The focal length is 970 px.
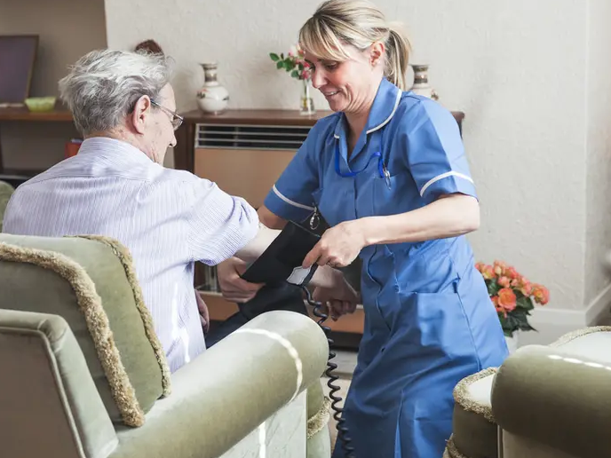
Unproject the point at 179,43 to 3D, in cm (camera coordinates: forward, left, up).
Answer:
(414, 54, 79)

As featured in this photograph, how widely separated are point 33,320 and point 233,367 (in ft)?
1.55

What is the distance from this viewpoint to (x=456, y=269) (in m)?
2.20

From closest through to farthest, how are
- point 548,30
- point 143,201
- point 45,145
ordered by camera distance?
point 143,201, point 548,30, point 45,145

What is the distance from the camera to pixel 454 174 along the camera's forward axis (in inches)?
81.7

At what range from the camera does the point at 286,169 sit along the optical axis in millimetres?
2448

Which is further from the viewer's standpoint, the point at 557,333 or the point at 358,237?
the point at 557,333

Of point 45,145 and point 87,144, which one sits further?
point 45,145

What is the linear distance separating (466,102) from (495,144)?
0.64ft

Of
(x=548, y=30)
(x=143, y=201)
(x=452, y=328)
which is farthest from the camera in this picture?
(x=548, y=30)

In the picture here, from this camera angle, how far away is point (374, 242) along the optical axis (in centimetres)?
202

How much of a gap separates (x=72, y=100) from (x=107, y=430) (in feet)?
2.55

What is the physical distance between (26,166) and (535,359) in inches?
155

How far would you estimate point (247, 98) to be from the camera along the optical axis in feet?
13.5

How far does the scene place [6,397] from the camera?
1.49 m

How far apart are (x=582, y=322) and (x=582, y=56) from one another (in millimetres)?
1017

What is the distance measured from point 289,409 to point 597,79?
2.21 m

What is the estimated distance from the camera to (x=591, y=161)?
3.67 metres

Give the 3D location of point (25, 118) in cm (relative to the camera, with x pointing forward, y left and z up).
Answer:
(446, 129, 51)

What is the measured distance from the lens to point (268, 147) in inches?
150

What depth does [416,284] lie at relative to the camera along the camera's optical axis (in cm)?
219

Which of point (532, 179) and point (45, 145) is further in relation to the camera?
point (45, 145)

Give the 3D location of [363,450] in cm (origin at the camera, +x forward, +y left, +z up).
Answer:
(236, -14, -54)
